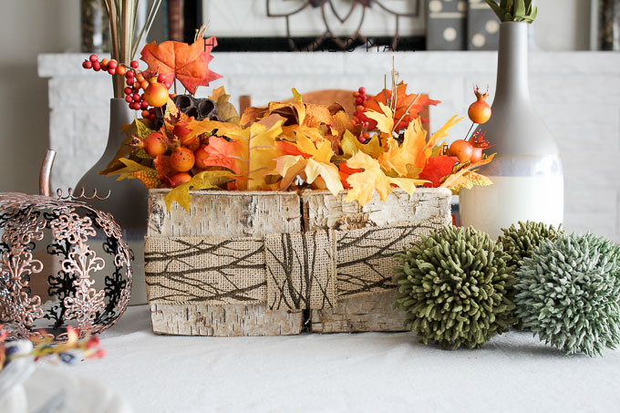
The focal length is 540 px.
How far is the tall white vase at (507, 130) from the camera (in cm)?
58.7
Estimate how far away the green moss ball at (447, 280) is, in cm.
45.8
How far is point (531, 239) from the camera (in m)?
0.515
